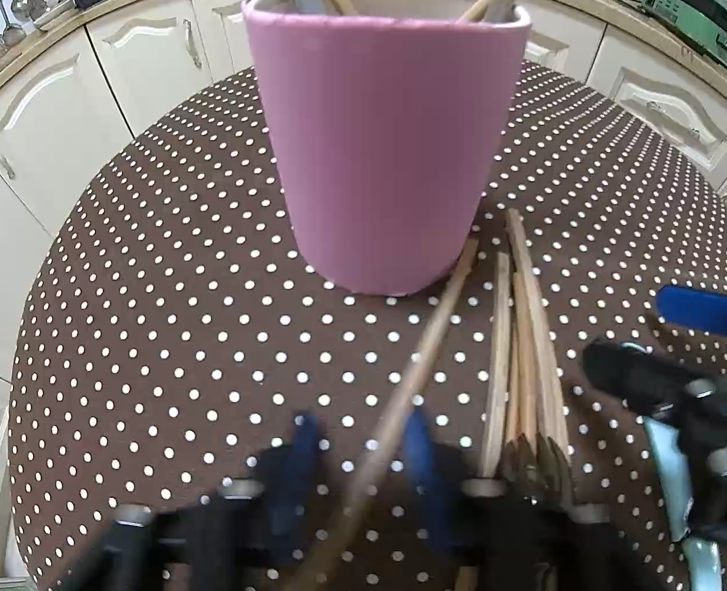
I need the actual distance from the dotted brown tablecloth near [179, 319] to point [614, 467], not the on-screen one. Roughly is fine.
188 mm
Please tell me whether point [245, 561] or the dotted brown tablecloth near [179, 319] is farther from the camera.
The dotted brown tablecloth near [179, 319]
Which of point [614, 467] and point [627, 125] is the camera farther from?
Point [627, 125]
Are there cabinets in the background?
Yes, there are.
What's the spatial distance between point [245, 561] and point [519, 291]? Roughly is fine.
135 mm
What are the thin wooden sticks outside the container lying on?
They are lying on a table covered with a brown cloth with white dots.
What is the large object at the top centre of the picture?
It is a pink cup-shaped container.
